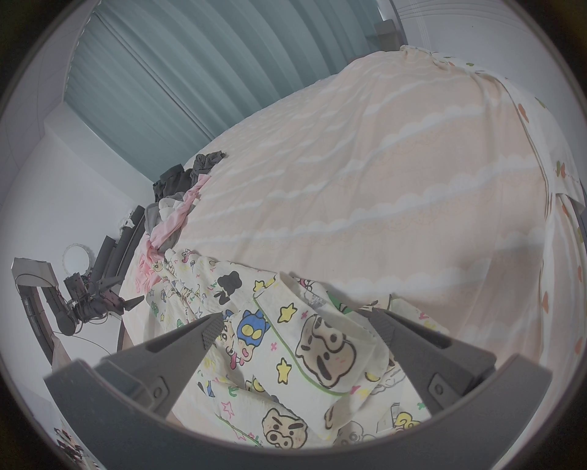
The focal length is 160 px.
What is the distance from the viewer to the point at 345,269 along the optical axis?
0.156 m

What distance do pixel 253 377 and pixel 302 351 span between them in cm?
10.0

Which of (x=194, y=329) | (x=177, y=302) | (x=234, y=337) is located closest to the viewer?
(x=194, y=329)

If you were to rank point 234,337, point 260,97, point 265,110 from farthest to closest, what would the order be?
point 260,97 > point 265,110 > point 234,337

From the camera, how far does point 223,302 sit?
215 mm

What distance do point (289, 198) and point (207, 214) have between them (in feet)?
0.916

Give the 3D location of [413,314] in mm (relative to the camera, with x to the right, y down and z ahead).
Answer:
(96, 63, 100)

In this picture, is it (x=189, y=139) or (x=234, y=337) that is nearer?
(x=234, y=337)

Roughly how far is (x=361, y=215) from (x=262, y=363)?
178 millimetres

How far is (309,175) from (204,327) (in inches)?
9.68

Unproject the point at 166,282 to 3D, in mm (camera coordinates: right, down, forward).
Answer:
(-315, 118, 320)

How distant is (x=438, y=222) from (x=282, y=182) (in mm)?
246

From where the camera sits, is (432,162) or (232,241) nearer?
(432,162)

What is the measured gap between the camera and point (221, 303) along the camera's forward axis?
215 mm

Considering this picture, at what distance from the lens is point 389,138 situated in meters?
0.148

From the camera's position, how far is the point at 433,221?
11.3 centimetres

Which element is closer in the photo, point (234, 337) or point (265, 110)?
point (234, 337)

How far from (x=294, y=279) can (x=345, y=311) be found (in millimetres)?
72

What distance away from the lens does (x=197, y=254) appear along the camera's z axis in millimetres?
333

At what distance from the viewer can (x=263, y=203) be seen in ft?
0.935

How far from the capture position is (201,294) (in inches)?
8.73

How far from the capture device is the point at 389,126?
0.149m

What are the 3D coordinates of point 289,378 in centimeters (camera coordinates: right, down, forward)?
(-0.3, 11.0, 9.6)
